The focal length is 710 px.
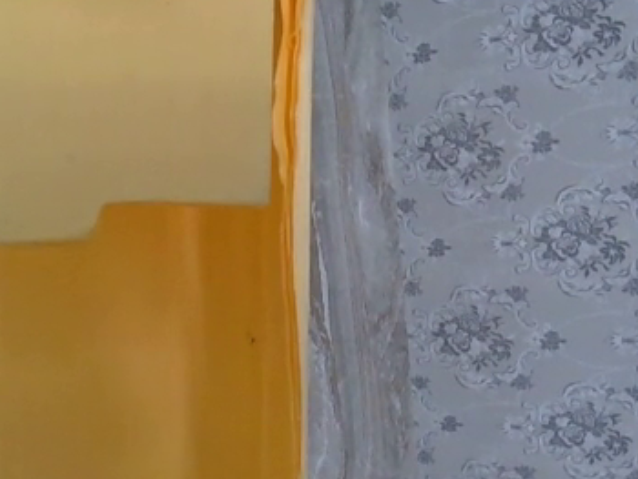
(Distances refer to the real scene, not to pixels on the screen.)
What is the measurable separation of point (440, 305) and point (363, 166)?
11.9cm

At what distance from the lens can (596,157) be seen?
398 millimetres

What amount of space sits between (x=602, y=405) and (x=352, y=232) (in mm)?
190

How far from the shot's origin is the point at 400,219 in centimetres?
45.1

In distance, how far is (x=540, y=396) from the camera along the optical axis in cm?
43.2

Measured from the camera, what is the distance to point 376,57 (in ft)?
1.305

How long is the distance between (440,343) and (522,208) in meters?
0.099

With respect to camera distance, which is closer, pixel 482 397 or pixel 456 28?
pixel 456 28

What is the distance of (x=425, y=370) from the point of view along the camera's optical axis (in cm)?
45.9

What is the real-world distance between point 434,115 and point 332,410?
7.59 inches

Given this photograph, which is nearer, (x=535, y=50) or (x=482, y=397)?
(x=535, y=50)

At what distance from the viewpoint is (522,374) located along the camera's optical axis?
17.10 inches

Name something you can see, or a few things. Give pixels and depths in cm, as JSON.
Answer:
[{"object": "box panel", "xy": [159, 401], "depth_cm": 13.2}]

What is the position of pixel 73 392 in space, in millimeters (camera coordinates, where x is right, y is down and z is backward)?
(-47, 30, -134)

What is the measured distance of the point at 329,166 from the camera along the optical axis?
337 mm

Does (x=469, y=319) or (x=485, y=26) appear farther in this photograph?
(x=469, y=319)

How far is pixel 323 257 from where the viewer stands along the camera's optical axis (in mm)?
328

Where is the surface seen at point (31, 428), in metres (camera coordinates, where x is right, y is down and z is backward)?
(-0.056, 0.037, -0.134)
